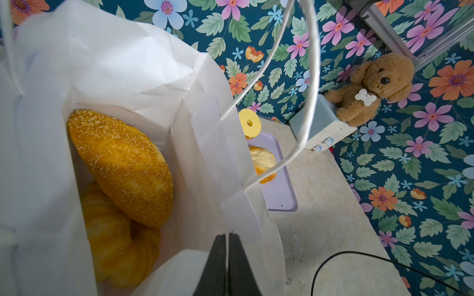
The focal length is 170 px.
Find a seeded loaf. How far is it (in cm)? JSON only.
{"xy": [120, 166], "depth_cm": 18.1}
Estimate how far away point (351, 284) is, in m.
0.452
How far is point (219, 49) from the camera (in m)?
0.457
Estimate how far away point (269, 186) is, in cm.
49.1
